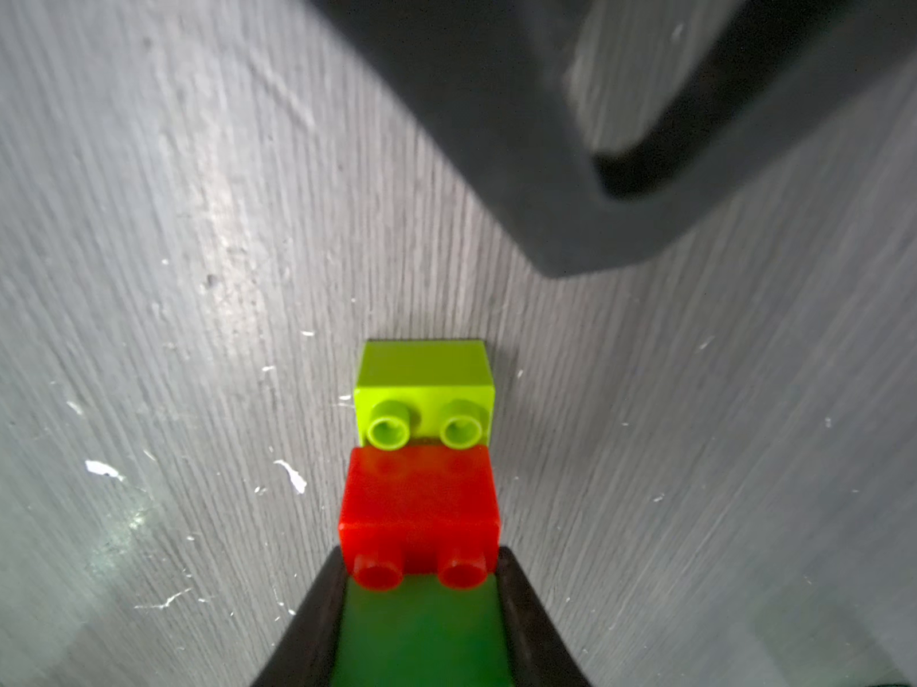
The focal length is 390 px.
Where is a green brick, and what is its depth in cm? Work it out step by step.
Location: (423, 633)
Opposite edges: (340, 631), (503, 631)
Size in the image = 503 - 340 = 163 px
Actual size ≈ 2.9 cm
Depth = focal length · actual size / size in the image = 390 · 2.9 / 163 = 6.9 cm
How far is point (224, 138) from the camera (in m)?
0.076
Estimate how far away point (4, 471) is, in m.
0.124
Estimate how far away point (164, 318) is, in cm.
9.6
